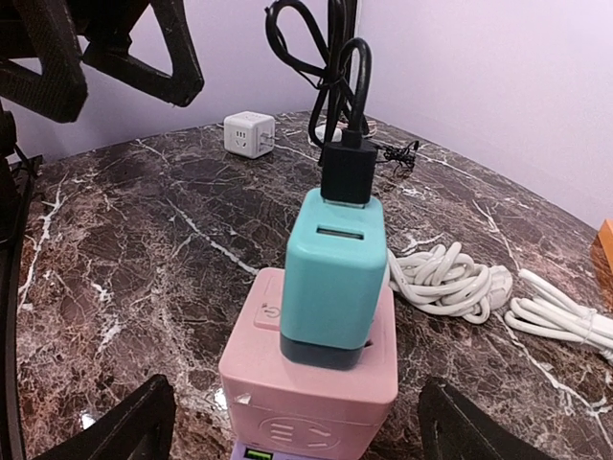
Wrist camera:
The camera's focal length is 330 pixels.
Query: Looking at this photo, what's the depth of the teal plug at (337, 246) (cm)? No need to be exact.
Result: 8 cm
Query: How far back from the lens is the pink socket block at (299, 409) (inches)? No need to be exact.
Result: 4 in
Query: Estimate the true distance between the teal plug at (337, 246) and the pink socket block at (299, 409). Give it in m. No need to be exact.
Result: 0.06 m
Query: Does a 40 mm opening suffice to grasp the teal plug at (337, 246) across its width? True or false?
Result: true
